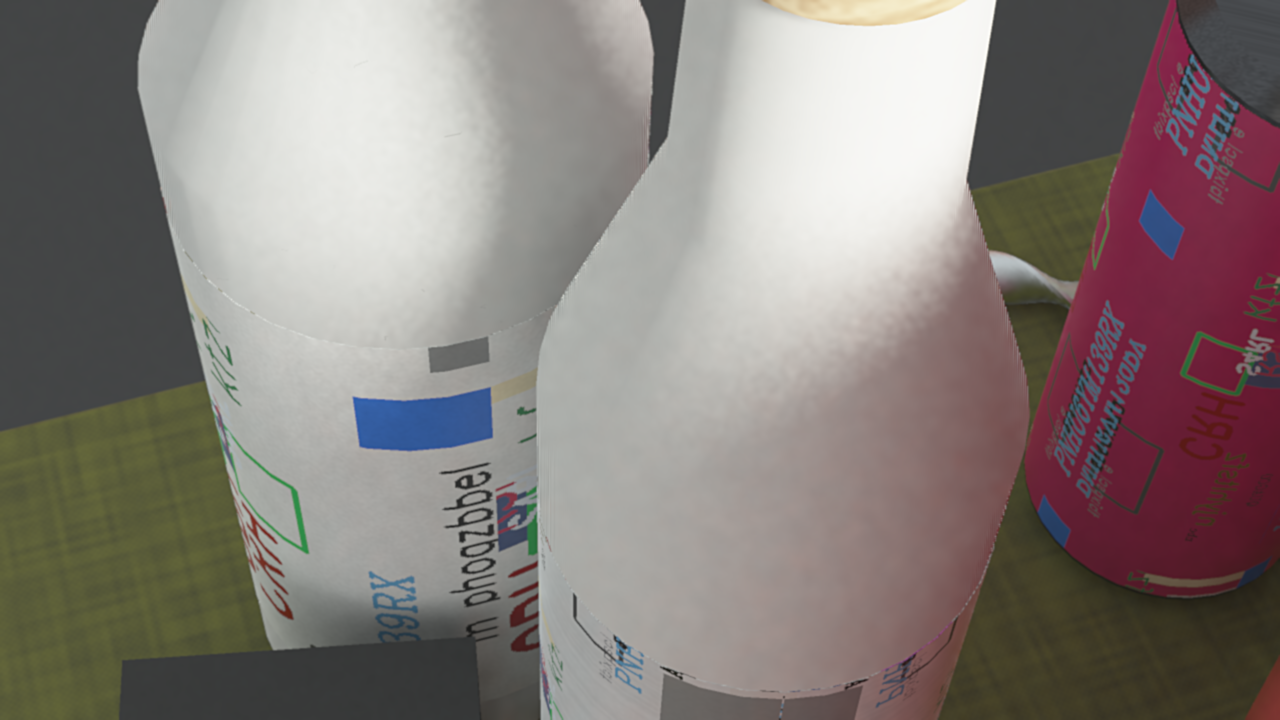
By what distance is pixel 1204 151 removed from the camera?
0.31 m

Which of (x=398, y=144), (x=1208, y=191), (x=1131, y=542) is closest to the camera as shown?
(x=398, y=144)

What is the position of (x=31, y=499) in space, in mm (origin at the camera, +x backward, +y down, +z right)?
(-405, 27, -117)

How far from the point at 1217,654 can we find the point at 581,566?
0.590 feet

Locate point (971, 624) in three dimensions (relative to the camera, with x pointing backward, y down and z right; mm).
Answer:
(-395, 49, 62)

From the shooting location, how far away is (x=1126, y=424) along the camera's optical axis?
36.2 cm

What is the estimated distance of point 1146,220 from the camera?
33.1cm

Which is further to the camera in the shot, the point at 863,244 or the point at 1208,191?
the point at 1208,191

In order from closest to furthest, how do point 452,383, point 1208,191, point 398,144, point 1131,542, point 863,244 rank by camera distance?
point 863,244, point 398,144, point 452,383, point 1208,191, point 1131,542

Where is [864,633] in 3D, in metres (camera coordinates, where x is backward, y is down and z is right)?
(-0.249, 0.032, 0.027)

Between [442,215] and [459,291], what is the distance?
0.044ft

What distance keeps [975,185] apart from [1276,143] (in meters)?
1.25

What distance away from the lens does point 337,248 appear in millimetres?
264

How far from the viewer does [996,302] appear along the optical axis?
23.9 centimetres

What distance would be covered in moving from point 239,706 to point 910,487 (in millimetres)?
132

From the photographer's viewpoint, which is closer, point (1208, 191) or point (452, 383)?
point (452, 383)

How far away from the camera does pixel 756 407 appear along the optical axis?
0.23m

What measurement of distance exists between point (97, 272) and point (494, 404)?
1226 mm

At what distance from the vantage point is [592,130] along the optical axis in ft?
0.89

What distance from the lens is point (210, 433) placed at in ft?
1.36

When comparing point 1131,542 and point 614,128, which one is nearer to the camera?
point 614,128

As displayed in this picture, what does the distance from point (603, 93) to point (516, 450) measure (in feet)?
0.20

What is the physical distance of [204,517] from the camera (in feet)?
1.32
